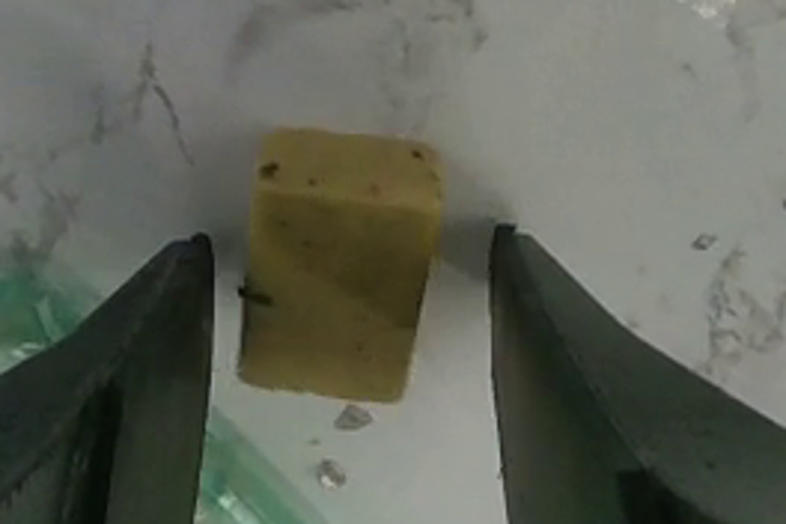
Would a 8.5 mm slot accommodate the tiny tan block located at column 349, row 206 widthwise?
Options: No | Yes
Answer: No
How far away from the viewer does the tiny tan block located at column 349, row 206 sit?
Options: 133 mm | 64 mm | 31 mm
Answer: 133 mm
